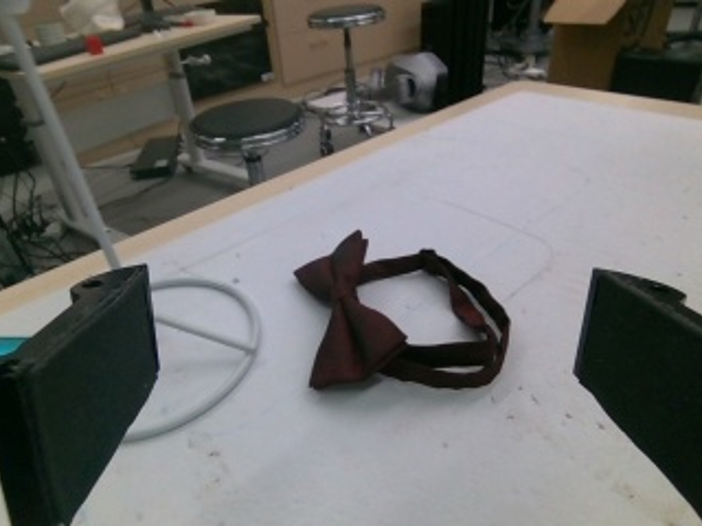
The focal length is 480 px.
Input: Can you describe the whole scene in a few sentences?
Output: A dark red bow tie with its neck strap looped behind it lies on a white tabletop, between two black gripper fingers. A white metal stand with a round base is on the left of the table. Behind the table are round stools with chrome legs, a desk, a cardboard box and some cables on the floor.
Input: please estimate depth for the surface at (7, 128)
Tell me briefly.
Output: That's 2212 mm.
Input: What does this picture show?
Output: It shows a dark red bow tie on a white table in a cluttered workroom, seen between two black gripper fingers.
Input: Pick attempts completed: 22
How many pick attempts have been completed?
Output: 22 pick attempts
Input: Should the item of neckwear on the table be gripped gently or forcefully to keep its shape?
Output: Gently
Input: How much farther from the viewer is the surface at (5, 104) than the surface at (12, 264)? Tell me briefly.
Output: Something like 739 mm.
